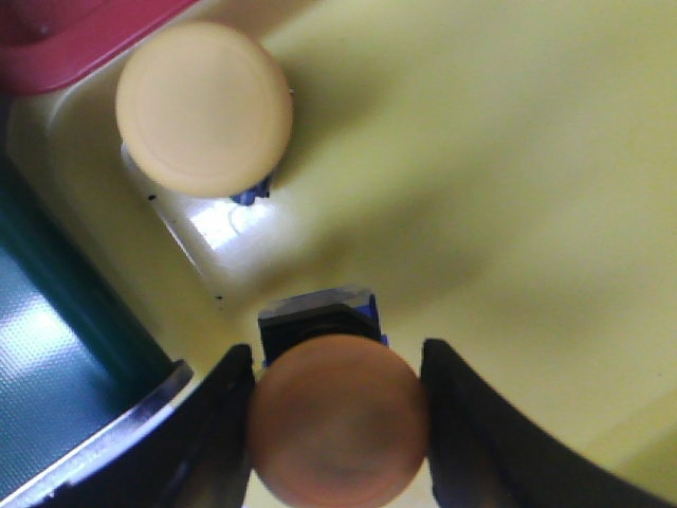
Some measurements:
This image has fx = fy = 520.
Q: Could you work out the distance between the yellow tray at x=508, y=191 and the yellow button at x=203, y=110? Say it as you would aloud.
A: Five inches
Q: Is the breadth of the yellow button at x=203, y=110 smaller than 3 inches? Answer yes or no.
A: Yes
